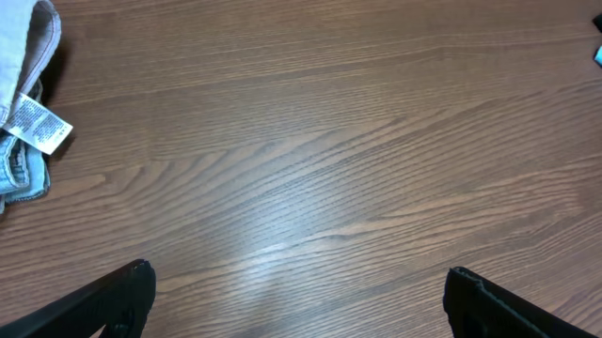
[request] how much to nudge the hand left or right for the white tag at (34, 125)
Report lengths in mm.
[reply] Left 251 mm.
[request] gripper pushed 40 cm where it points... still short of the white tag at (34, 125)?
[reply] No.
